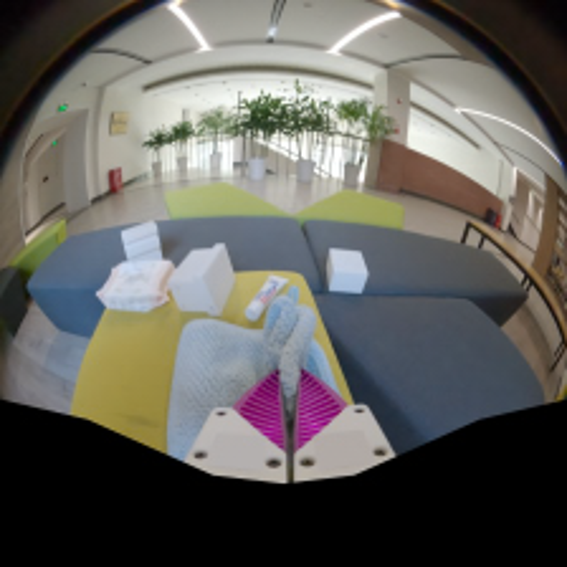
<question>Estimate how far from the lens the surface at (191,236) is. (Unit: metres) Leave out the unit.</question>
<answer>0.695</answer>
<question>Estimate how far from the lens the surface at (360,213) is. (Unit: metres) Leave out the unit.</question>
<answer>1.068</answer>
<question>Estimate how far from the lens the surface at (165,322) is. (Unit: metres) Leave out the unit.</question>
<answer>0.322</answer>
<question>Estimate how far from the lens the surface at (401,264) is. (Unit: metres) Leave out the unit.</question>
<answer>0.614</answer>
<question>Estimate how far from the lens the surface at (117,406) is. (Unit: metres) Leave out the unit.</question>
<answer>0.190</answer>
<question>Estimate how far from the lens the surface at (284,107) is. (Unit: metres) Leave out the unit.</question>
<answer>2.892</answer>
